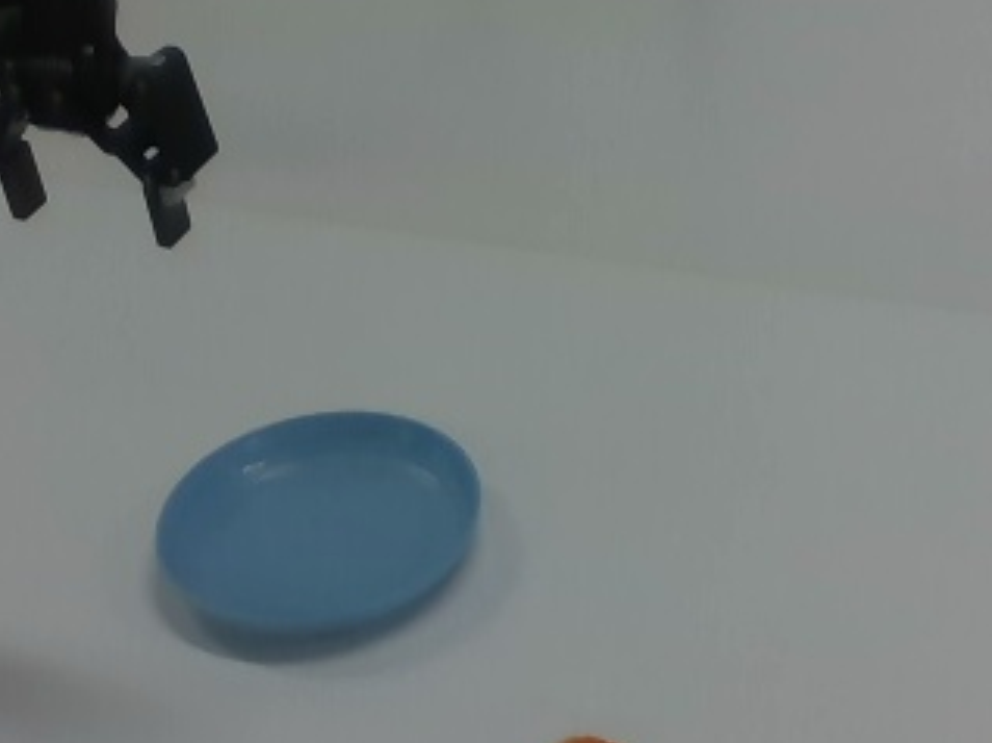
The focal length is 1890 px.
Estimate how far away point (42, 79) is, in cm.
90.6
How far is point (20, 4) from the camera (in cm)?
85.2
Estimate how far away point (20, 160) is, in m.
0.97
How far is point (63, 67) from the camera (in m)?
0.89
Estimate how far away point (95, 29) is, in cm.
87.8
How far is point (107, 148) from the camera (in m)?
0.91
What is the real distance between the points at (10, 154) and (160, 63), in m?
0.13
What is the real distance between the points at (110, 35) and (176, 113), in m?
0.05
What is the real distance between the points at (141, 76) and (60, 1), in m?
0.05
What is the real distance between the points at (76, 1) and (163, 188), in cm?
10.3
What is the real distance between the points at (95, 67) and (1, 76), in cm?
6.1
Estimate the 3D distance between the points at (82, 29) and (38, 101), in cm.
6.0
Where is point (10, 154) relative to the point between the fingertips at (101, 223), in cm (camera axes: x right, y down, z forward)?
-4.5, -3.5, -0.3
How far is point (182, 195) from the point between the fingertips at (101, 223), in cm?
6.2
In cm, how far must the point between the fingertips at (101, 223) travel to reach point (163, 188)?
6.3
